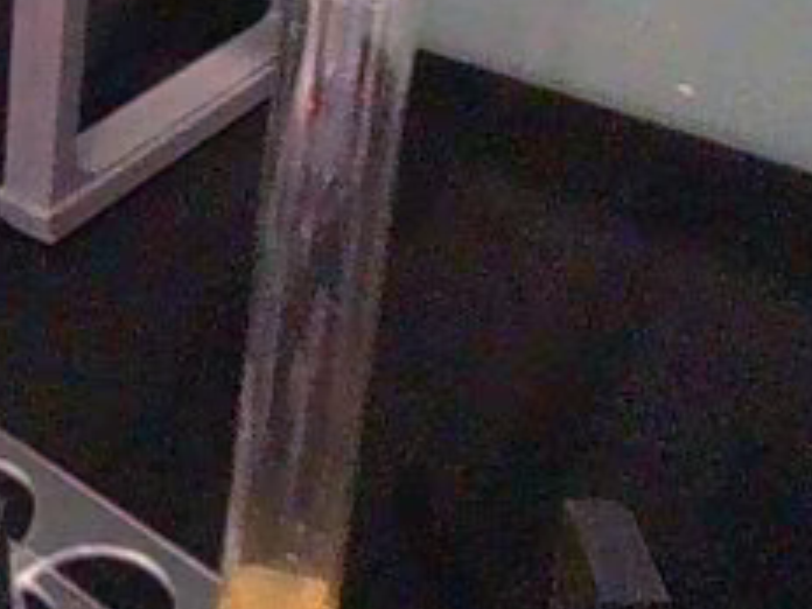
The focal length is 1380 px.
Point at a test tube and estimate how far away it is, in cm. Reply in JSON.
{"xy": [344, 19], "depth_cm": 17.4}
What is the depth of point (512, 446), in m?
0.352
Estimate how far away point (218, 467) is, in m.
0.352
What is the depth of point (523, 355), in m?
0.380
